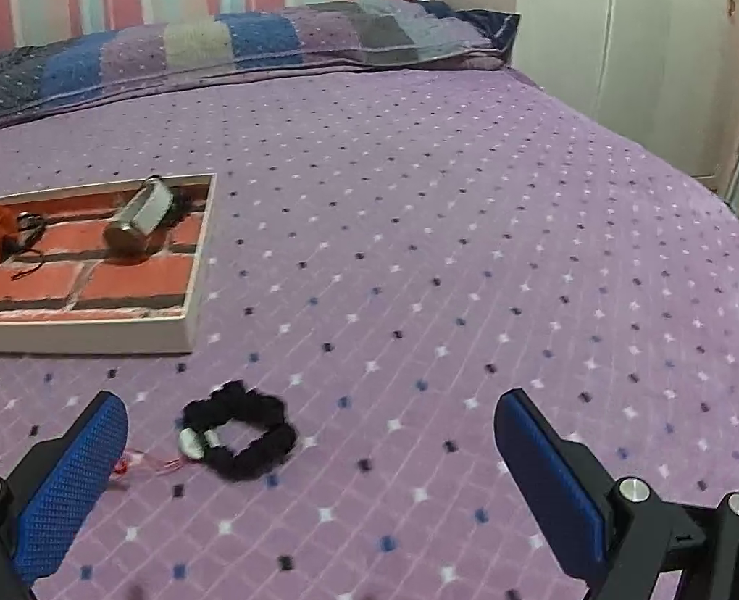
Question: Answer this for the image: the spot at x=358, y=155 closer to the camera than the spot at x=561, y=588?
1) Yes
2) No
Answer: 2) No

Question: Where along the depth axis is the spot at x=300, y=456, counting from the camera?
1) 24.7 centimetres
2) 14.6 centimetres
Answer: 1) 24.7 centimetres

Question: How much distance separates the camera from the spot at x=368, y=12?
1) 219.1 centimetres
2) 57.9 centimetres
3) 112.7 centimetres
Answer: 3) 112.7 centimetres

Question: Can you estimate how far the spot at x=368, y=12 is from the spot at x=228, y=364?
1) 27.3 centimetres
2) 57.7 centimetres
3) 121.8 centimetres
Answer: 3) 121.8 centimetres

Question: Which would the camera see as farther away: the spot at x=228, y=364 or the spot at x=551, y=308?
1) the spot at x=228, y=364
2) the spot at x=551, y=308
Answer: 2) the spot at x=551, y=308

